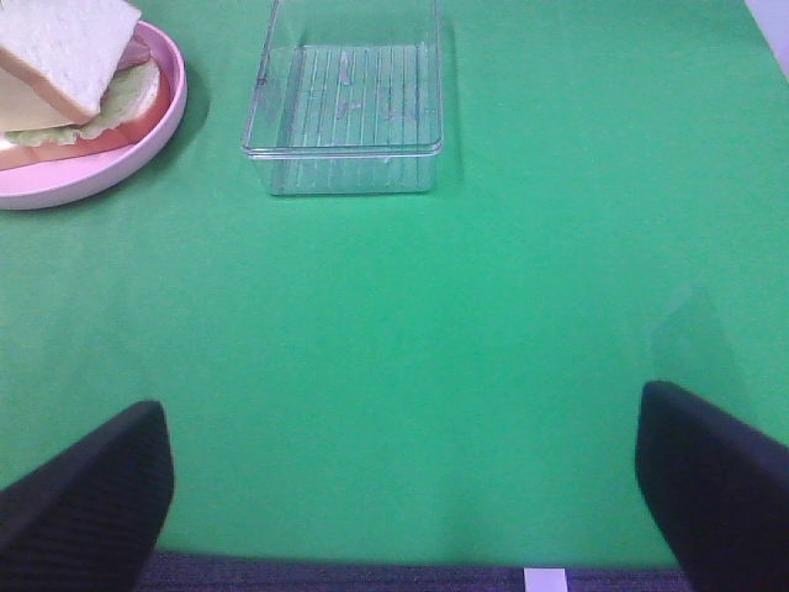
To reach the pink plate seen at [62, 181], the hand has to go left.
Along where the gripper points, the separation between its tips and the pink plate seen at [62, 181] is 34.6 centimeters.
